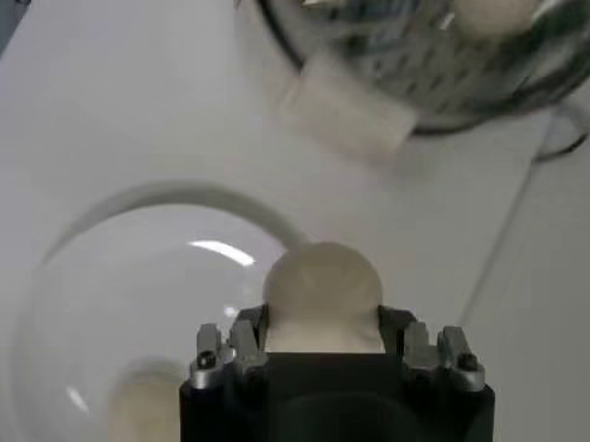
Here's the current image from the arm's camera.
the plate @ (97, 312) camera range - 41.8 centimetres
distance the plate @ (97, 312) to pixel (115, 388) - 8.5 centimetres
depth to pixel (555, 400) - 48.4 centimetres
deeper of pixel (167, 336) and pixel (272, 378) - pixel (167, 336)
